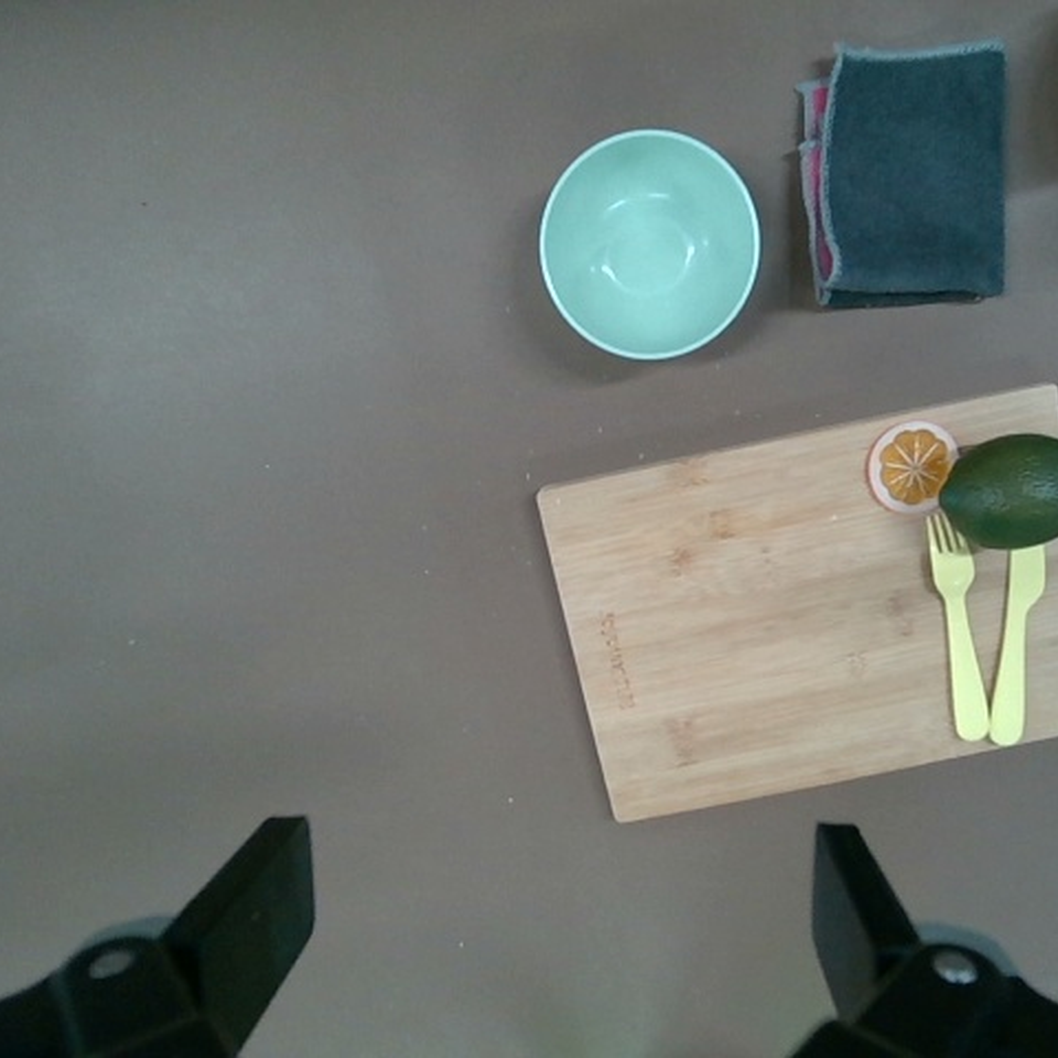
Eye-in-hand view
(1) Tell me if the green bowl would slide into a 0.063 m opening without touching the sides. (yes/no)
Solution: no
(2) i need the depth for the green bowl
[metres] Leave out the unit.
Solution: 0.502
